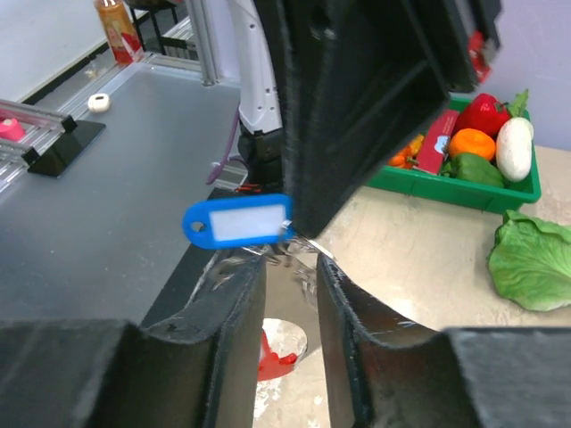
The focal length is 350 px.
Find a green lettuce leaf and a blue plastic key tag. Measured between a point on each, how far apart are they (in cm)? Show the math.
Green lettuce leaf: pixel (530, 256), depth ≈ 45.8 cm
Blue plastic key tag: pixel (244, 220), depth ≈ 14.0 cm
Difference across the image ≈ 33.6 cm
Depth difference = 45.8 - 14.0 = 31.8 cm
Total distance = √(difference across the image² + depth difference²) = √(33.6² + 31.8²) = 46.3 cm
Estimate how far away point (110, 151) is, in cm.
70.4
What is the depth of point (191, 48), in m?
1.090
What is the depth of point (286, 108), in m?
0.131
